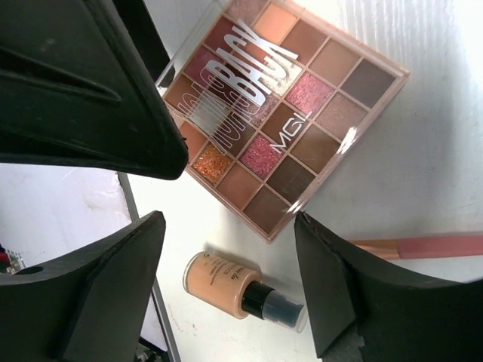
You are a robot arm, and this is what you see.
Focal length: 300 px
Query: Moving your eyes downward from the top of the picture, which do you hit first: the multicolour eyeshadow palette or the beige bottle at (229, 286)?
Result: The multicolour eyeshadow palette
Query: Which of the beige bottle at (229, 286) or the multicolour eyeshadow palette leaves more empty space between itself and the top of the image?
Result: The beige bottle
